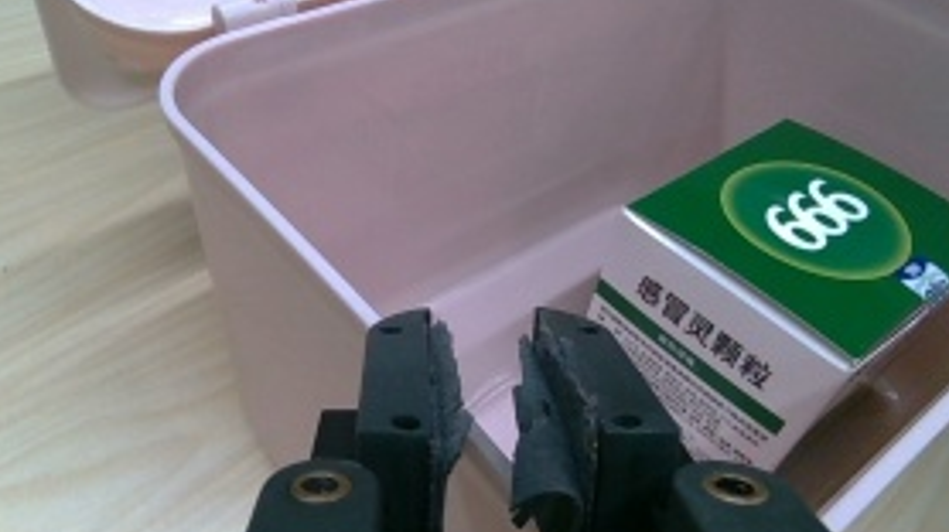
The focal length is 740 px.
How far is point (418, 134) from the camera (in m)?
0.232
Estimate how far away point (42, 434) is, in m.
0.246
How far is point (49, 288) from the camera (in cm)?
28.9
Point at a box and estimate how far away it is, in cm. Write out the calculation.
Location: (793, 250)
Opposite edges: (681, 179), (869, 367)
Size in pixels = √((869 − 681)² + (367 − 179)²) = 266 px
Real size ≈ 7.7 cm
Depth = focal length × real size ÷ size in pixels = 740 × 7.7 ÷ 266 = 21.4 cm
